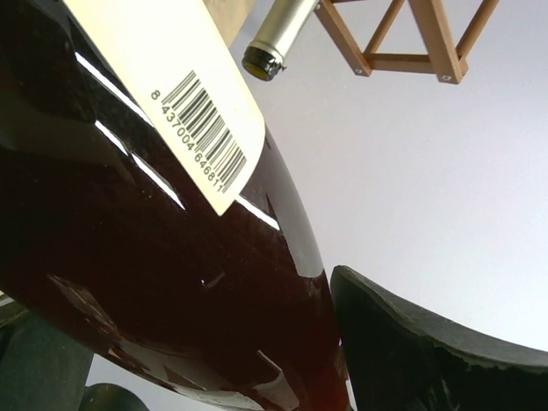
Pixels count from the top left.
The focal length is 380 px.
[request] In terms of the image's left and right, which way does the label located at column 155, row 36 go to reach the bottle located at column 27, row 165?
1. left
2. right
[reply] 1
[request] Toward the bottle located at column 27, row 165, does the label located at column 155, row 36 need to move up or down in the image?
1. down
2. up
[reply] 1
